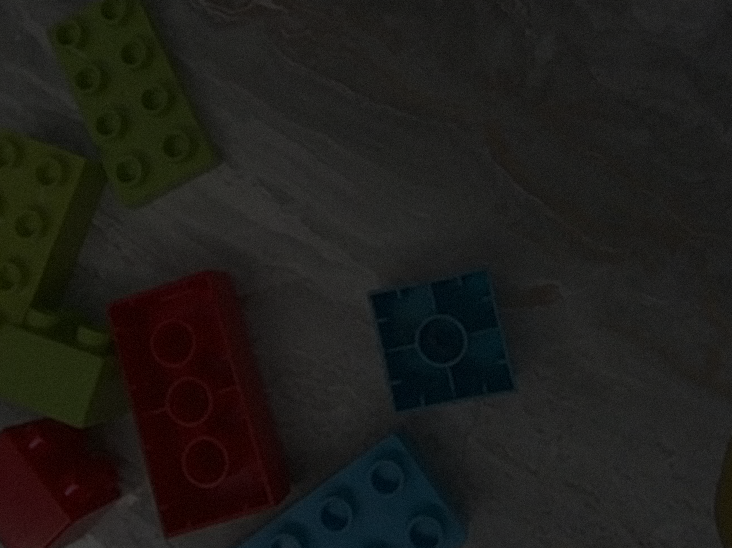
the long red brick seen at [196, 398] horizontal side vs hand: Left
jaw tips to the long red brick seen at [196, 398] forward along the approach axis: 11.8cm
